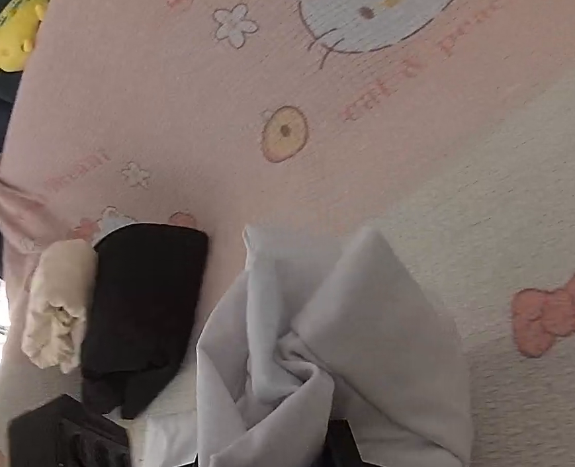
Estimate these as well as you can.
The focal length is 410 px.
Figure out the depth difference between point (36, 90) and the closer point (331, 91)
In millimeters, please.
124
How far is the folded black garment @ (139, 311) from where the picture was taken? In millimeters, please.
438
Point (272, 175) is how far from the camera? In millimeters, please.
452
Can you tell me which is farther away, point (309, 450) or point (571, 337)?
point (571, 337)
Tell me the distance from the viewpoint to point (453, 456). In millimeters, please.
117
